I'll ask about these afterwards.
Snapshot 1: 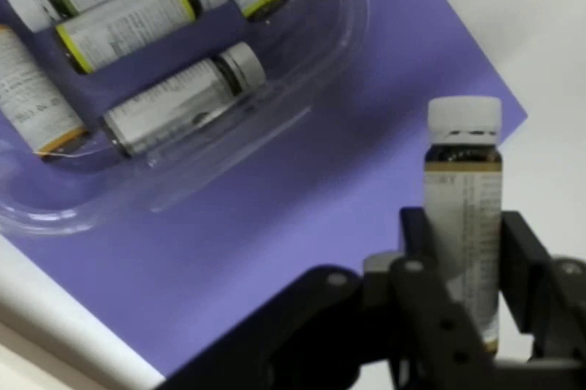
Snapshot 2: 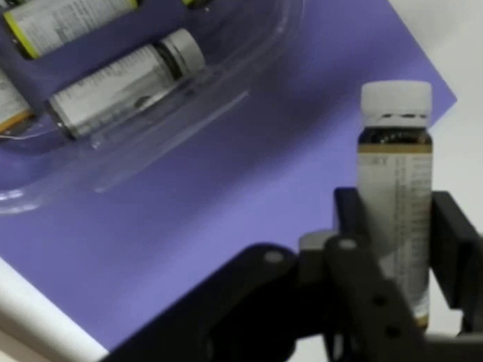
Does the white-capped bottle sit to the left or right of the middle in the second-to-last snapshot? left
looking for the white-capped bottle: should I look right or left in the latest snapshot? left
